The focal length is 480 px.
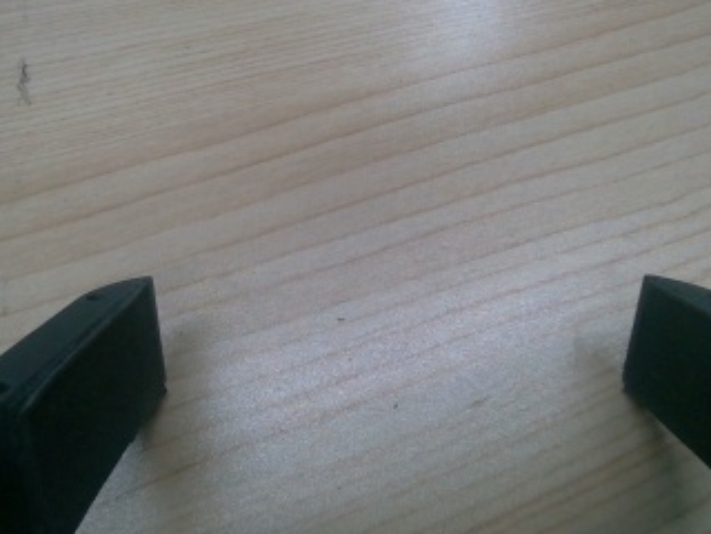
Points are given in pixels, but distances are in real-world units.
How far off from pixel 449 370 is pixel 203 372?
5.1 centimetres

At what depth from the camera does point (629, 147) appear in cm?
12.6

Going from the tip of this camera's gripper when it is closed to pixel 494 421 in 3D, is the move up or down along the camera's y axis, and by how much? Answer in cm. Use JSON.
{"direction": "down", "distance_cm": 2.3}

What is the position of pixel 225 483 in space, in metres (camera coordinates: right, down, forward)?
(-0.025, 0.041, 0.090)

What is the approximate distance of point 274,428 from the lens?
9.4 cm

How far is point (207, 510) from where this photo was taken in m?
0.09

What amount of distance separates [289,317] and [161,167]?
0.05m

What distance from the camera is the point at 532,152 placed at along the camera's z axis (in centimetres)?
12.4

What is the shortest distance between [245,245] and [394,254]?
3.4 centimetres

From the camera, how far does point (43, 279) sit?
0.11 m

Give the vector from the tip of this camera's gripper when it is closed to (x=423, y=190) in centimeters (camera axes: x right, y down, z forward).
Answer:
(1.1, -2.6, 0.5)

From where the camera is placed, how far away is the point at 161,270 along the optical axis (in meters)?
0.11

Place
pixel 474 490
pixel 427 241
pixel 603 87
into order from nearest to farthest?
pixel 474 490 < pixel 427 241 < pixel 603 87

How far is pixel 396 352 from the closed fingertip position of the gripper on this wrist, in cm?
1.6

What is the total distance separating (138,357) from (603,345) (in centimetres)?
9.1

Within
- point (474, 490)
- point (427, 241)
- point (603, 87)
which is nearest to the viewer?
point (474, 490)

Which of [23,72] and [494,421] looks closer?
[494,421]

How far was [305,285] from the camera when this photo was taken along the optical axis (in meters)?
0.11

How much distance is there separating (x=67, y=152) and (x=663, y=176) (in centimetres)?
15.2

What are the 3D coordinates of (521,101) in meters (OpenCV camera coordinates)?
(0.045, -0.045, 0.132)

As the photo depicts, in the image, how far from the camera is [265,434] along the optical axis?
0.09 meters

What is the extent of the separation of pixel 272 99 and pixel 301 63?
0.050 ft

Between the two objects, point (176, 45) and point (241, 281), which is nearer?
point (241, 281)

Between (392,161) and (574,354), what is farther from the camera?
(392,161)

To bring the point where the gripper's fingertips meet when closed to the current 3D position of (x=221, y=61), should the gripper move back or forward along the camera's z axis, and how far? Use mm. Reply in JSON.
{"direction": "forward", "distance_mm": 23}

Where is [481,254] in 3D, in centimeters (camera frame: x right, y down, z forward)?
(2.9, -0.3, 11.1)

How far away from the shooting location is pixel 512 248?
0.369ft
